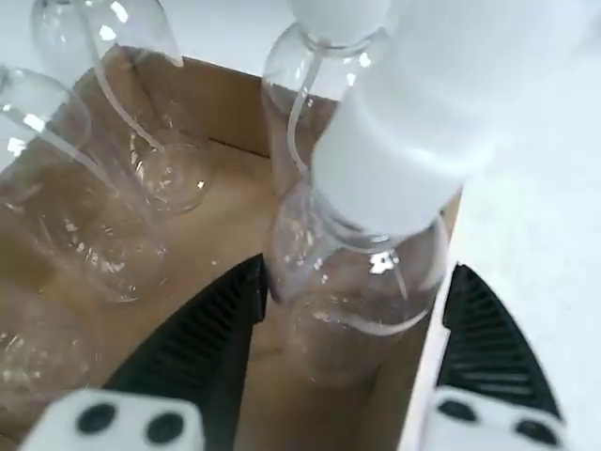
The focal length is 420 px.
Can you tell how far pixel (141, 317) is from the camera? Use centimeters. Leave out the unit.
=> 18.0
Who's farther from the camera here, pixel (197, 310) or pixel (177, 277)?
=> pixel (177, 277)
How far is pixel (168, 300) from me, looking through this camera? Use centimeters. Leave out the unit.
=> 18.4
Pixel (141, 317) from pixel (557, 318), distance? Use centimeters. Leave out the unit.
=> 17.9
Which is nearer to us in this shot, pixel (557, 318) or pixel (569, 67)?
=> pixel (557, 318)
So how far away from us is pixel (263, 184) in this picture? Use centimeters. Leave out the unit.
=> 21.6
